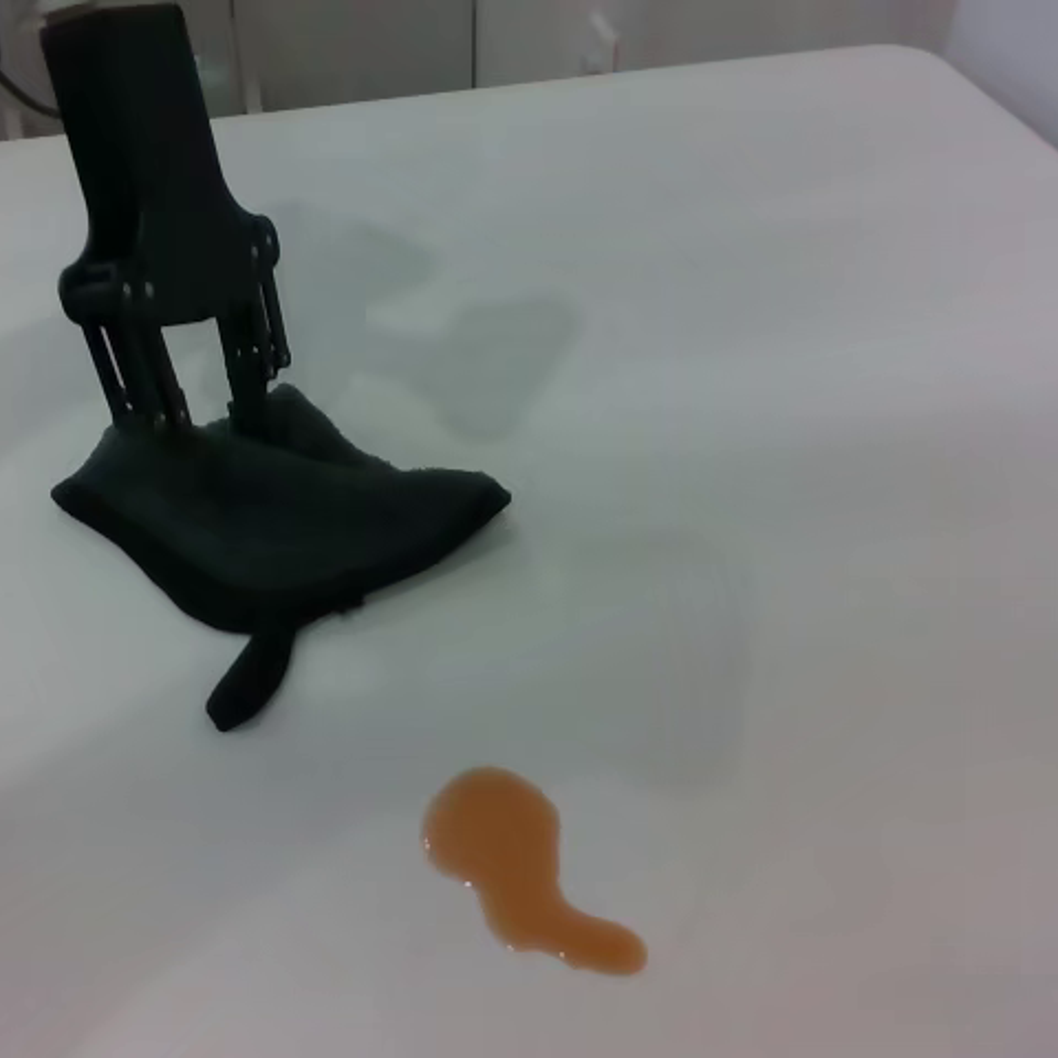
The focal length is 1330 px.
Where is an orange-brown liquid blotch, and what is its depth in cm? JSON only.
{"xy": [525, 876], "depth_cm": 36.8}
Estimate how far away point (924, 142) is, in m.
0.650
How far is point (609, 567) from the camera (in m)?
0.452
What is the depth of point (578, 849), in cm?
37.3
